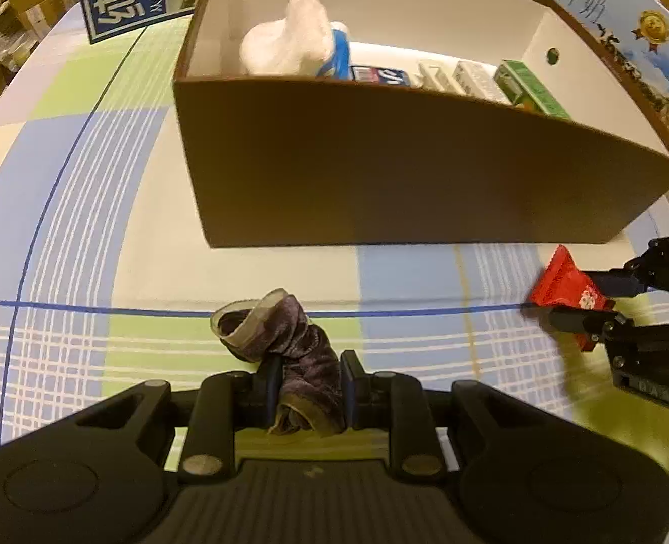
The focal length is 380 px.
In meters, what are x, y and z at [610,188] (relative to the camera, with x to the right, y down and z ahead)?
(0.186, -0.054, 0.196)

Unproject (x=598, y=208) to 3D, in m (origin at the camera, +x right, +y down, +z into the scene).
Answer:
(0.192, -0.045, 0.219)

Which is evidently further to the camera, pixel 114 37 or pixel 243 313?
pixel 114 37

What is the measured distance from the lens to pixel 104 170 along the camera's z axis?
0.735 ft

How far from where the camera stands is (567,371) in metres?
0.22

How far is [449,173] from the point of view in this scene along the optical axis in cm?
17.4

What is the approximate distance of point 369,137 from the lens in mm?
146

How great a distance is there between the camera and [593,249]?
274 millimetres

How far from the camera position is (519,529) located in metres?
0.04

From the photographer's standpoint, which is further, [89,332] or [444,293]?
[444,293]

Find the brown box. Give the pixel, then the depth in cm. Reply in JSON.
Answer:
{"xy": [413, 169], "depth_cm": 16.9}

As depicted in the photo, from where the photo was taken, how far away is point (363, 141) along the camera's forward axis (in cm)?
14.8

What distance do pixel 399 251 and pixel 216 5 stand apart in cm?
20.7

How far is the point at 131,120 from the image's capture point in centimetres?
24.8

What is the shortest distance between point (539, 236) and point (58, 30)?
568 millimetres

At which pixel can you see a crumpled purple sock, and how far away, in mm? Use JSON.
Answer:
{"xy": [287, 345], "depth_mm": 137}

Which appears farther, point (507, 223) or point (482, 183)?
point (507, 223)

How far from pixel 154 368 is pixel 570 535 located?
19.4 cm

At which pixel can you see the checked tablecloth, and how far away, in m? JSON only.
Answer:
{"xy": [71, 210], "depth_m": 0.207}

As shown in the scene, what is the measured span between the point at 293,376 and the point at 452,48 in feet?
1.26

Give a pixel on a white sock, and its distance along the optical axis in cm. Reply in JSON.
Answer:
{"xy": [287, 44], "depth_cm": 22.9}
